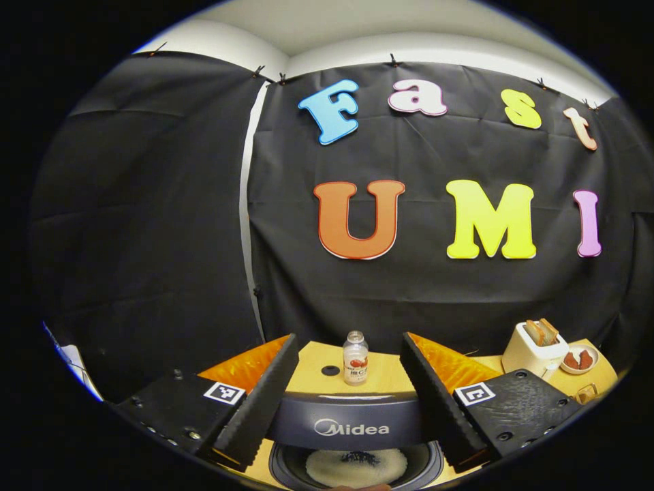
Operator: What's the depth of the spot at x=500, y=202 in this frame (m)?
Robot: roughly 0.506 m
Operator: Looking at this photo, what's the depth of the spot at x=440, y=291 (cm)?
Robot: roughly 59.5 cm
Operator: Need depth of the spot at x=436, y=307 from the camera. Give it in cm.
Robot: roughly 60.1 cm
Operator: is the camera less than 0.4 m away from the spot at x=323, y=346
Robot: no
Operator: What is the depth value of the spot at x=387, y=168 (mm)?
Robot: roughly 634 mm
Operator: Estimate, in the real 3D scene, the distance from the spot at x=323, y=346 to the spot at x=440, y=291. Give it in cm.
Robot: roughly 44.3 cm
